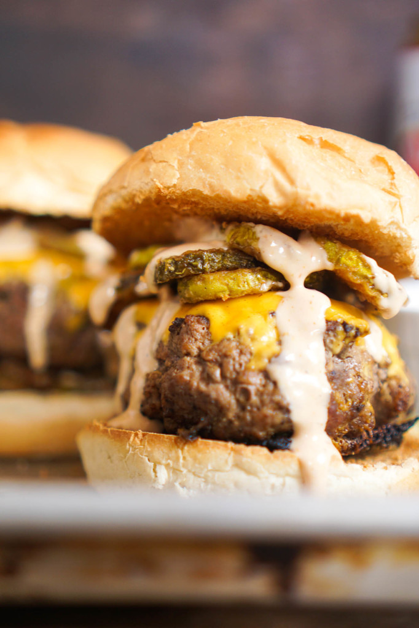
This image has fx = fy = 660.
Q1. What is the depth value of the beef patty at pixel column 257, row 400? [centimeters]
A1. Approx. 21 centimeters

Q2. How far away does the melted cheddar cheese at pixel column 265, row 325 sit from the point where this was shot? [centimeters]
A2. Approx. 21 centimeters

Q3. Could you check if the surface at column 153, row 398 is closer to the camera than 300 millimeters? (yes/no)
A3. Yes

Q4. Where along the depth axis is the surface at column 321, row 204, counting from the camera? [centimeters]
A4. Approx. 20 centimeters

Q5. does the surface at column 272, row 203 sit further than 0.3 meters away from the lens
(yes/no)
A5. No

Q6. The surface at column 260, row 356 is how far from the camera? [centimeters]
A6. Approx. 21 centimeters

